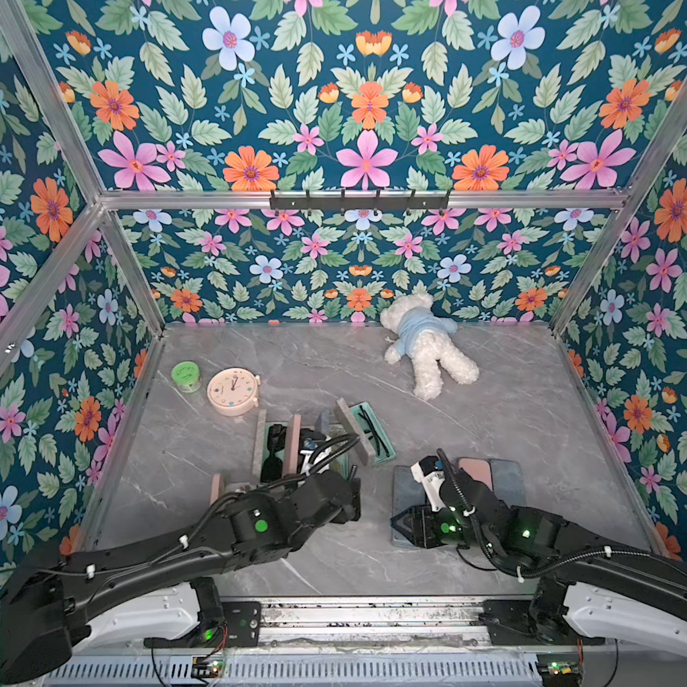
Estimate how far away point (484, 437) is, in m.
0.999
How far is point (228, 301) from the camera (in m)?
1.201
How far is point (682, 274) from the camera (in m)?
0.835
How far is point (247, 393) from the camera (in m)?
1.042
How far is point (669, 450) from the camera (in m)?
0.872
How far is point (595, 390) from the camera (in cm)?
111.3
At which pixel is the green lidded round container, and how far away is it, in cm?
(186, 375), 105.1 cm
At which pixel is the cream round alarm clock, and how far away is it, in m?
(232, 391), 1.047 m
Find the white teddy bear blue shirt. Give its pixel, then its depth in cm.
(418, 331), 108.2 cm
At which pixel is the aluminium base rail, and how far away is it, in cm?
(324, 626), 76.3 cm
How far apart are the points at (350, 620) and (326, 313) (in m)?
0.775
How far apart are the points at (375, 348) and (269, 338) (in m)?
0.303
